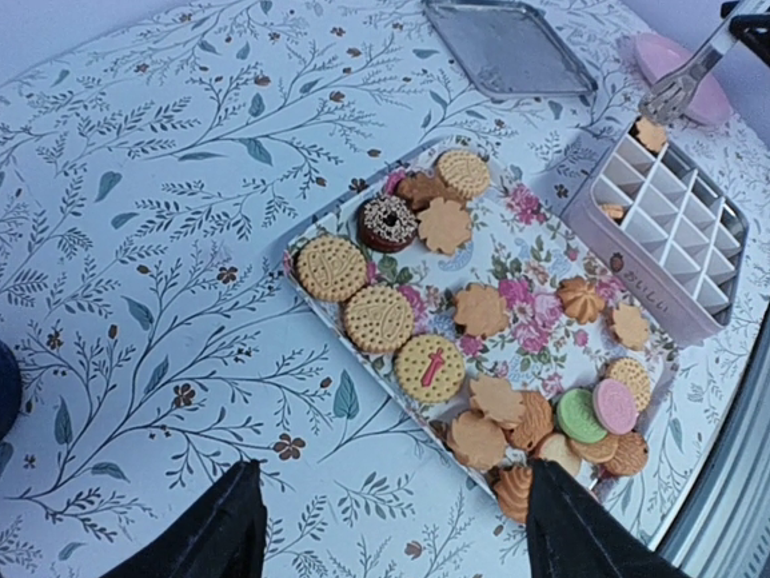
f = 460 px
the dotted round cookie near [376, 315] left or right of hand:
left
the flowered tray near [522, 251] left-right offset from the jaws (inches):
right by 4.1
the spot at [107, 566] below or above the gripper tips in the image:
below
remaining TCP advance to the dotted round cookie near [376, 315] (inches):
7.7
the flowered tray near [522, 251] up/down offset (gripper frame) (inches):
down by 2.7
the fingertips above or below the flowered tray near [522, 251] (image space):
below
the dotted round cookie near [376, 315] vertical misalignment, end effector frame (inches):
down by 3.2
